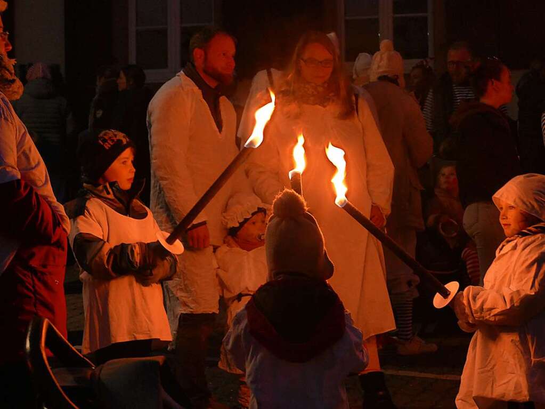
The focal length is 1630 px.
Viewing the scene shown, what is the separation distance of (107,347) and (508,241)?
2208mm

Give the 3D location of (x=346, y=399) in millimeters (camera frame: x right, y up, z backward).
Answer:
(310, -813, -6828)

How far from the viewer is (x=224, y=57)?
10.2 meters

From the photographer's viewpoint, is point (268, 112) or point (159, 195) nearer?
point (268, 112)

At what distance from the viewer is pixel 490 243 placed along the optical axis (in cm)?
1093

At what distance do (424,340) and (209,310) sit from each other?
377 centimetres

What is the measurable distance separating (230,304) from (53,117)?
9.56 metres

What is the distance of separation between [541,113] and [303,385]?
11.1 meters

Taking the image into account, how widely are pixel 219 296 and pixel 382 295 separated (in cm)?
103

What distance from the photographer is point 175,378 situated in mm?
5661

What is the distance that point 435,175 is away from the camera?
17239mm

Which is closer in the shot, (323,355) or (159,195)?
(323,355)

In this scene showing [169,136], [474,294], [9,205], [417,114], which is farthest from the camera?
[417,114]

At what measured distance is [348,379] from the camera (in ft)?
36.8

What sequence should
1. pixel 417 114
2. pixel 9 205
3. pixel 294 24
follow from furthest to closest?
1. pixel 294 24
2. pixel 417 114
3. pixel 9 205

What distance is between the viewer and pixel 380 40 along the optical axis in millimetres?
23962

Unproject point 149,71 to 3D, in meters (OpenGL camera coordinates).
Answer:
(-1.94, 2.10, -25.71)

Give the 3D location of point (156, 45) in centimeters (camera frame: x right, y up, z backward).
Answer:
(-184, 253, -2591)

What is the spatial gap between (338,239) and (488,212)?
144cm

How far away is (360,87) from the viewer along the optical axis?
1071cm

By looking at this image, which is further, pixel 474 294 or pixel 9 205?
pixel 474 294

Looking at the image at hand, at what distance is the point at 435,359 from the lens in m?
12.1

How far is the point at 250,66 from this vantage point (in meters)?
22.8
